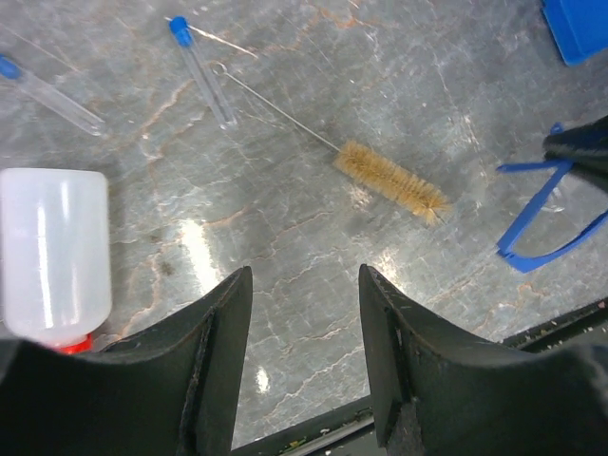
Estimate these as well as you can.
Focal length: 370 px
Which side of the tan-bristled tube brush near (389, 178), left or right in the image, would need padding to protect it from a sideways knock against the red-capped white bottle near (52, 252)?
left

Suppose a gust pushed the tan-bristled tube brush near (389, 178) rightward in the camera's view. Would that bring it nearer to the red-capped white bottle near (52, 252) side to side?
no

In top-left-origin pixel coordinates, is the y of the red-capped white bottle near (52, 252) minus the y of the tan-bristled tube brush near (389, 178) negative or positive?
positive

